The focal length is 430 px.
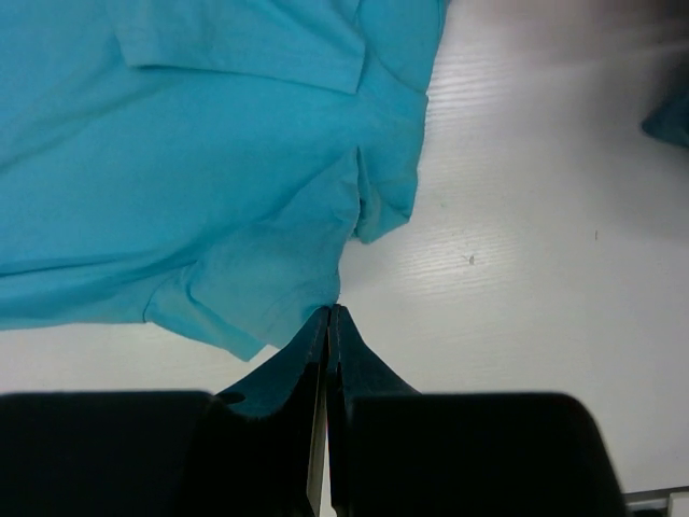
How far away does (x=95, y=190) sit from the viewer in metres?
0.28

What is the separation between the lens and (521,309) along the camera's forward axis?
0.32 metres

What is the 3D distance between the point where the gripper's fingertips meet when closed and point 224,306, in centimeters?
15.3

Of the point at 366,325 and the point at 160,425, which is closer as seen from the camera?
the point at 160,425

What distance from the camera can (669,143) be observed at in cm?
28.1

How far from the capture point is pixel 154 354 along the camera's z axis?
0.33 meters

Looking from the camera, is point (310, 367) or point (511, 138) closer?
point (310, 367)

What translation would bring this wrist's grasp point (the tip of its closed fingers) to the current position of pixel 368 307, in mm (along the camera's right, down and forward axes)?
(22, 15, 168)

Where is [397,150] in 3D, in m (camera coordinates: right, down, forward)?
(0.033, -0.073, 0.278)

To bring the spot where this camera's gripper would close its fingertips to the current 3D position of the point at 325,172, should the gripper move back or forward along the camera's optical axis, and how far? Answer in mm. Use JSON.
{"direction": "forward", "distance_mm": 128}

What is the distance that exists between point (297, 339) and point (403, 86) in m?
0.21

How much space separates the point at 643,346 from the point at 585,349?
0.05 metres

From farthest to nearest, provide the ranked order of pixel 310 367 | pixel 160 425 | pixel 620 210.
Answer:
pixel 620 210 → pixel 310 367 → pixel 160 425

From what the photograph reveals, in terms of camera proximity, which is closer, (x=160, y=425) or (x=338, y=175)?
(x=160, y=425)

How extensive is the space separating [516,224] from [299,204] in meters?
0.15

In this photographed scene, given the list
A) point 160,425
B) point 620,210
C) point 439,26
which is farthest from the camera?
point 620,210

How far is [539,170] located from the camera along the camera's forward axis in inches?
11.44

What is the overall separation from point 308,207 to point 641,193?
0.23 meters

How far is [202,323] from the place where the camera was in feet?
0.97

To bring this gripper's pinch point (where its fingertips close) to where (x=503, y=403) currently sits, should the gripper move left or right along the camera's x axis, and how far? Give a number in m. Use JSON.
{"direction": "right", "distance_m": 0.017}

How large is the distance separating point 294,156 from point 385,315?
0.434 feet

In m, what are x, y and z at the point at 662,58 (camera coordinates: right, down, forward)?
(0.204, -0.131, 0.271)

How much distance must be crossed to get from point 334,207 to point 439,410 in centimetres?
24.2

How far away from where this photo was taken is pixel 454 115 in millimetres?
279

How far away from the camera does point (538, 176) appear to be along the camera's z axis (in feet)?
0.96

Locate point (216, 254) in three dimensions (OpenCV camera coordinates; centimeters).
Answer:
(-8.7, -0.5, 28.6)

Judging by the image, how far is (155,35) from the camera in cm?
25.2
